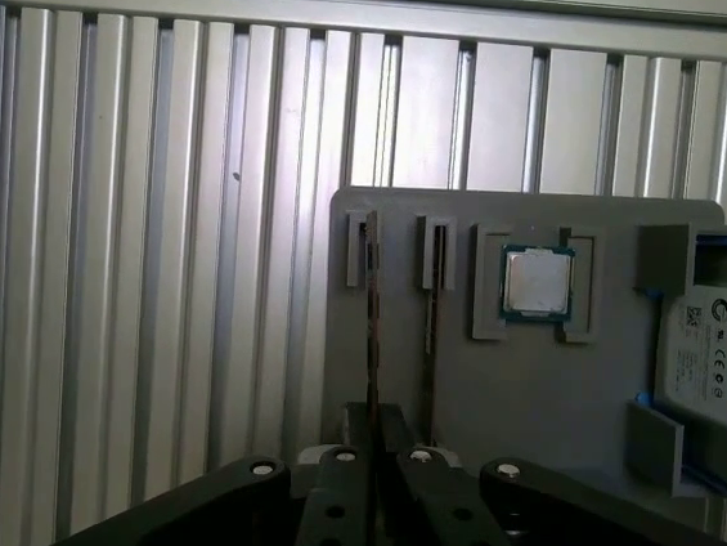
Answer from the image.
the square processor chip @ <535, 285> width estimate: 3.4 centimeters
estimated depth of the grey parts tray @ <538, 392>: 26.5 centimeters
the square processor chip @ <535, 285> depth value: 25.1 centimeters
